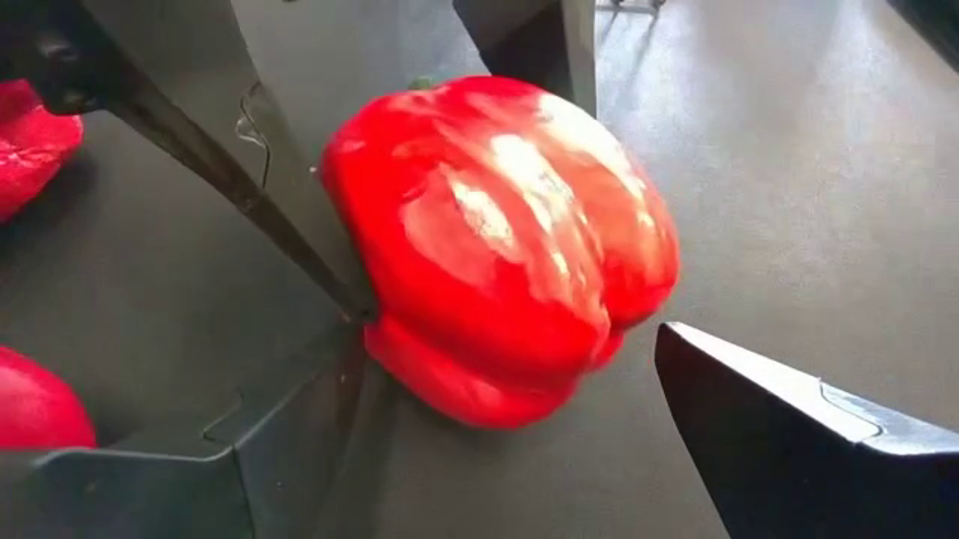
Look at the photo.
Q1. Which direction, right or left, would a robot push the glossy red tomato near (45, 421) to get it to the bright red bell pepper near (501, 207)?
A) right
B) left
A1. A

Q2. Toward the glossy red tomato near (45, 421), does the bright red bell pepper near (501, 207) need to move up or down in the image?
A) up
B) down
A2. B

